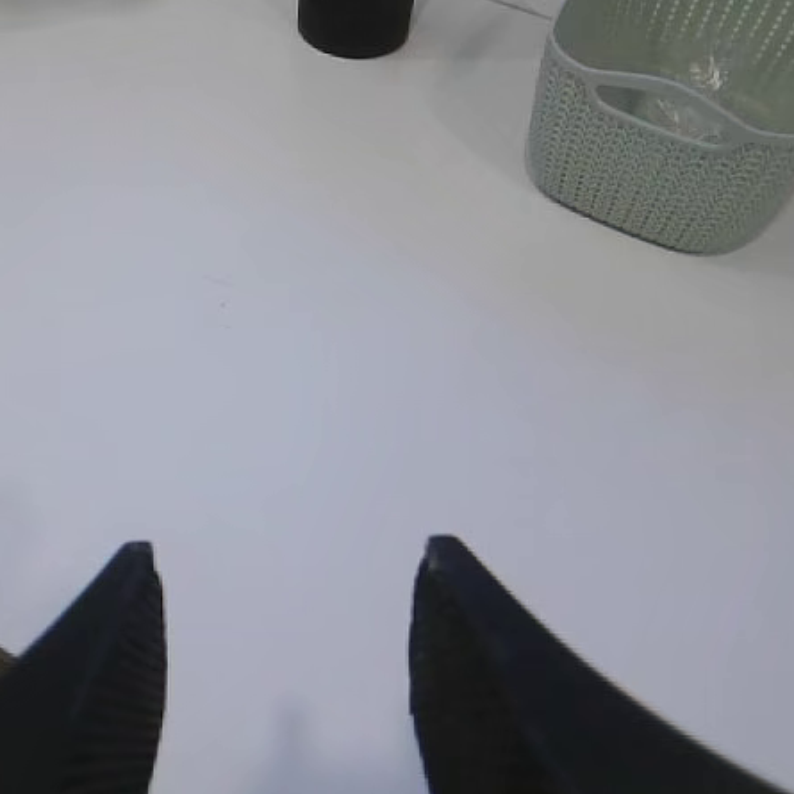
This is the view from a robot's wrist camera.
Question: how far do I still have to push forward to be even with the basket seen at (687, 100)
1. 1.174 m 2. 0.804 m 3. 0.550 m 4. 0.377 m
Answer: 4. 0.377 m

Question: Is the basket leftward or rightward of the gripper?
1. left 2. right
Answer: 2. right

